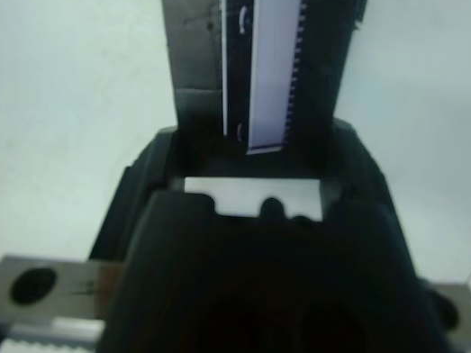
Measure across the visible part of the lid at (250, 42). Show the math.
Real size ≈ 5.5 cm
Edges: (167, 42), (348, 42)
Apparent size = 348 - 167 = 181 px
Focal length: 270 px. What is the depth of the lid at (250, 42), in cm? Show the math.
Distance from the camera = focal length * real size / apparent size = 270 * 5.5 / 181 = 8.2 cm
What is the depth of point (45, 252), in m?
0.133
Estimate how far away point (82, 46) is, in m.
0.123
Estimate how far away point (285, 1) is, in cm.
7.5
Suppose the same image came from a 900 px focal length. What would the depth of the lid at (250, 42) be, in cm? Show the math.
Distance from the camera = focal length * real size / apparent size = 900 * 5.5 / 181 = 27.3 cm
